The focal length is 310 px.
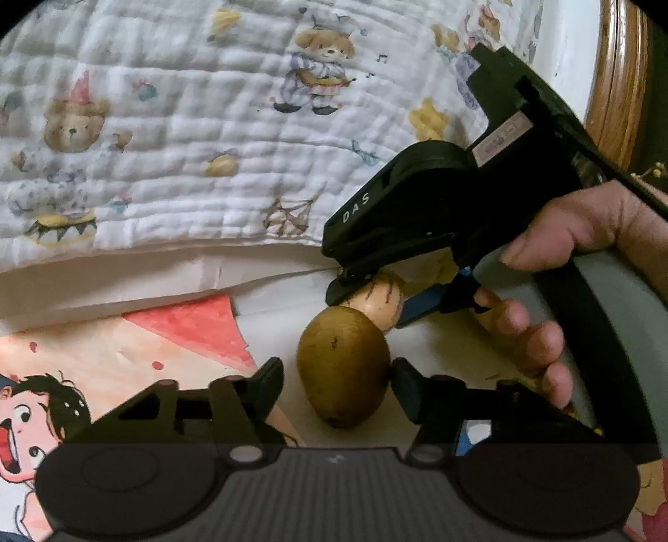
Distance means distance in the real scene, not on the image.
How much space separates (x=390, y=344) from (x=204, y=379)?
0.14 meters

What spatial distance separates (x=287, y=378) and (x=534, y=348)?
142 millimetres

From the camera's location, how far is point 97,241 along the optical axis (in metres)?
0.11

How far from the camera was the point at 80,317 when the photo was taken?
145 millimetres

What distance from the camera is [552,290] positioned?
0.09 metres

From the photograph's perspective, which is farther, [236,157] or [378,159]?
[378,159]

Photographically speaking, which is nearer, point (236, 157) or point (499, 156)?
point (499, 156)

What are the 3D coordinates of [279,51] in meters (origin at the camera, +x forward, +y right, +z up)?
(0.117, -0.028, 0.117)

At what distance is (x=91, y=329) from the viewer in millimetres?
153

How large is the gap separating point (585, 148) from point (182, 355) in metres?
0.23

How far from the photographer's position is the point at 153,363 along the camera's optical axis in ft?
0.53

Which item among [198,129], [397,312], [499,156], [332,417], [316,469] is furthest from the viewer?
[397,312]

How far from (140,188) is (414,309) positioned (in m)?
0.20

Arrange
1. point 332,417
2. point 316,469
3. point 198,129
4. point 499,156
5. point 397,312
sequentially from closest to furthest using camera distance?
point 316,469 → point 499,156 → point 198,129 → point 332,417 → point 397,312

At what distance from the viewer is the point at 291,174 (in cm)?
16.1

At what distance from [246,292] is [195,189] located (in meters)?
0.10

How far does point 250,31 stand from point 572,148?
0.15 m

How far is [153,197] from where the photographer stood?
4.88 inches

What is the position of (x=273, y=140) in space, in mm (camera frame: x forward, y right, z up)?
(145, -33, 77)

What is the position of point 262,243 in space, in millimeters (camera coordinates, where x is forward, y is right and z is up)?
(178, -44, 27)

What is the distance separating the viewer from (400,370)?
137 mm

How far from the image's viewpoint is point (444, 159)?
109 millimetres

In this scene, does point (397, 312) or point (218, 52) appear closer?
point (218, 52)
